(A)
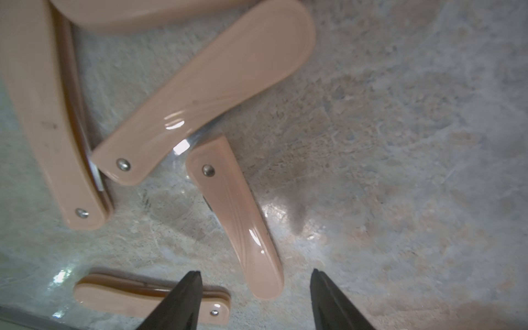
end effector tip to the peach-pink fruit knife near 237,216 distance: 31 mm
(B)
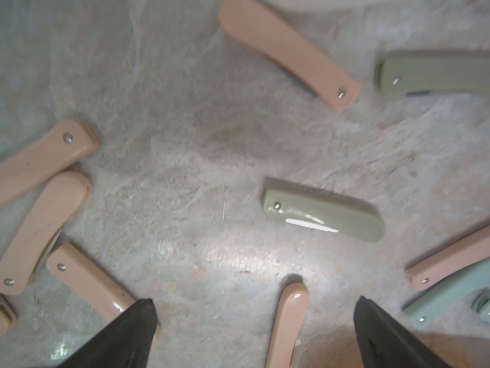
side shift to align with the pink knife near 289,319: 27 mm right
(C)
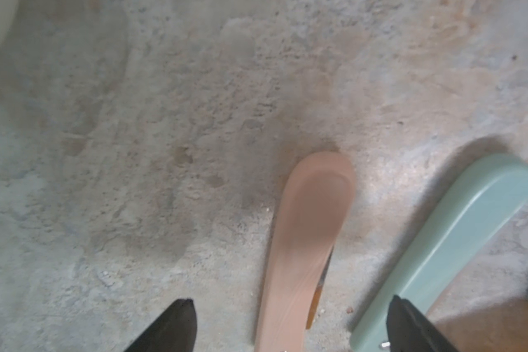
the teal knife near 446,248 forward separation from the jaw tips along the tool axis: 13 mm
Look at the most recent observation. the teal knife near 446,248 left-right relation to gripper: right
